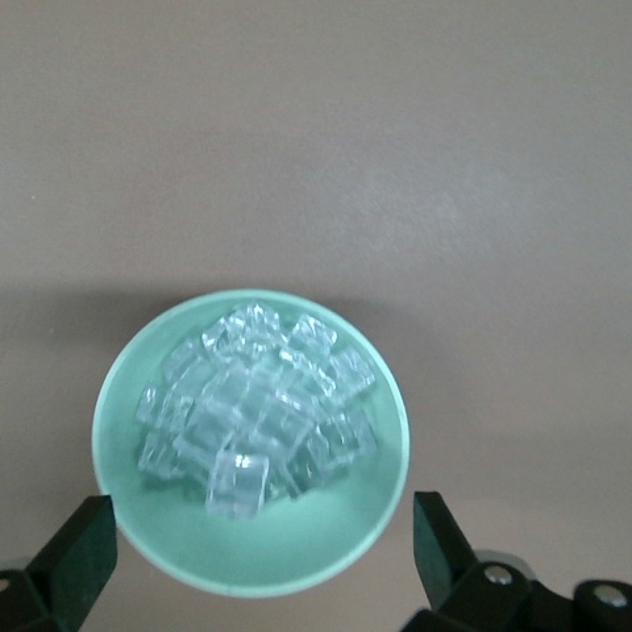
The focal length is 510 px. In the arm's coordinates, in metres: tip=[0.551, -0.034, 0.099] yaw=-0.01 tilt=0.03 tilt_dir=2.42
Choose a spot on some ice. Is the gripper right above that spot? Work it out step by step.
Ice: at (256, 408)
Going straight down, the gripper lands at: (276, 430)
Offset right in the picture ~ -0.009 m
Offset up in the picture ~ 0.010 m
Picture right, in the arm's axes = (cos(yaw), sin(yaw)) = (cos(-0.01), sin(-0.01)) = (1.000, -0.010)
Picture up, in the arm's axes = (-sin(yaw), cos(yaw)) = (0.010, 1.000)
Move = offset right * picture right + offset up * picture up = -0.009 * (1.000, -0.010) + 0.010 * (0.010, 1.000) = (-0.009, 0.010) m
New position = tip + move = (0.551, -0.034) + (-0.009, 0.010) = (0.542, -0.024) m
Distance to move = sqrt((-0.009)**2 + 0.010**2) = 0.013 m
Lined up (within 0.02 m)? 0.013 < 0.02, so yes
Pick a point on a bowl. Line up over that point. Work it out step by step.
Bowl: at (269, 561)
Going straight down, the gripper lands at: (276, 430)
Offset right in the picture ~ -0.003 m
Offset up in the picture ~ -0.058 m
Picture right, in the arm's axes = (cos(yaw), sin(yaw)) = (cos(-0.01), sin(-0.01)) = (1.000, -0.010)
Picture up, in the arm's axes = (-sin(yaw), cos(yaw)) = (0.010, 1.000)
Move = offset right * picture right + offset up * picture up = -0.003 * (1.000, -0.010) + (-0.058) * (0.010, 1.000) = (-0.004, -0.058) m
New position = tip + move = (0.551, -0.034) + (-0.004, -0.058) = (0.547, -0.092) m
Distance to move = sqrt((-0.004)**2 + (-0.058)**2) = 0.058 m
Lined up to begin with (within 0.02 m)? 0.058 >= 0.02, so no
